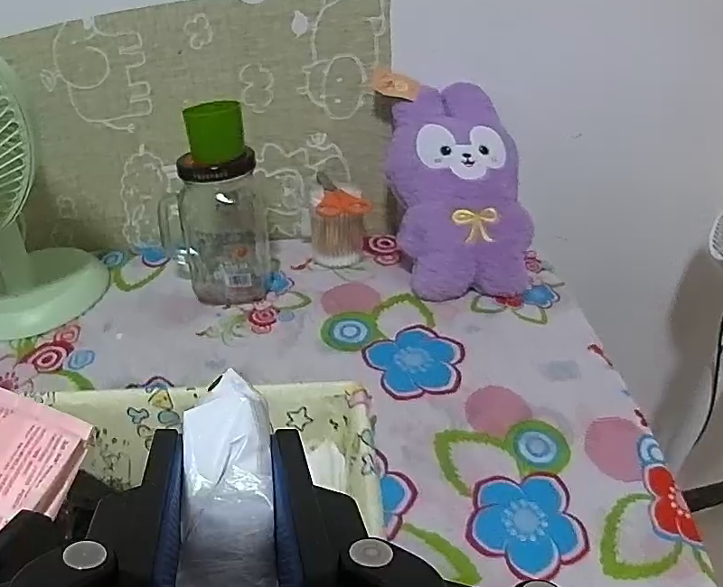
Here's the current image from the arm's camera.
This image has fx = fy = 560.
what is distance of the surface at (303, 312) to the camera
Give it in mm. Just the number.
513
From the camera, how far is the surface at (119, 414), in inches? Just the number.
10.6
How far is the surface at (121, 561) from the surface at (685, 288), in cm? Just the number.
86.2
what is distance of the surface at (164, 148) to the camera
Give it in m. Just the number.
0.581
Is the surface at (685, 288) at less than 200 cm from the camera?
yes
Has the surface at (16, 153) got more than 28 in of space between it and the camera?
no
